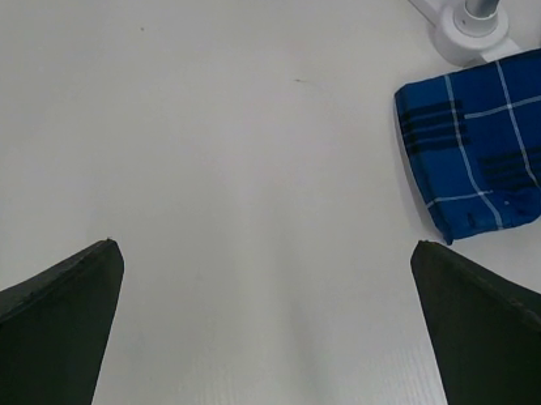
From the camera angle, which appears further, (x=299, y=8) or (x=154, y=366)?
(x=299, y=8)

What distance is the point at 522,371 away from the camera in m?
0.09

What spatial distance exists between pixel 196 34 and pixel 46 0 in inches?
6.56

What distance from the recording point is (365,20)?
458mm

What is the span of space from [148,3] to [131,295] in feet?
0.92

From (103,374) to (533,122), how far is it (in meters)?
0.38

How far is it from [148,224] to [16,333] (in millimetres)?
334

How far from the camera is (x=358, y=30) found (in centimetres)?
45.6

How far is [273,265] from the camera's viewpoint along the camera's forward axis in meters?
0.40

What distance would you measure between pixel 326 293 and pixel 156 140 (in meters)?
0.20

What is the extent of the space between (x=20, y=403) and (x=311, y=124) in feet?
1.19

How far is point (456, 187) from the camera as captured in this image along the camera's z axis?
384 millimetres

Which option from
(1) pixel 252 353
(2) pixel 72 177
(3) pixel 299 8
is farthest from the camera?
(3) pixel 299 8

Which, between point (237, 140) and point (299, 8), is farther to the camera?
point (299, 8)

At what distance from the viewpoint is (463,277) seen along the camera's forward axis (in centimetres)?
11.6

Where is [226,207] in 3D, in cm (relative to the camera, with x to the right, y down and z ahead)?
(-3.6, 0.4, 41.7)

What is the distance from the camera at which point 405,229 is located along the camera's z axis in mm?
395

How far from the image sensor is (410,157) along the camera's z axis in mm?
403

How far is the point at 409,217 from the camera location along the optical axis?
1.303 ft

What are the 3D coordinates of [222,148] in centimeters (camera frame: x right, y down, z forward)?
(-4.0, -4.6, 43.4)

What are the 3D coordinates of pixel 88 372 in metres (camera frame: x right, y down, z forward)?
(-0.044, 0.041, 0.124)

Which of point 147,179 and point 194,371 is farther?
point 147,179

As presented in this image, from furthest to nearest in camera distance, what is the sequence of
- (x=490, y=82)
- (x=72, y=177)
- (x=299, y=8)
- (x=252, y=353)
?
1. (x=299, y=8)
2. (x=72, y=177)
3. (x=490, y=82)
4. (x=252, y=353)
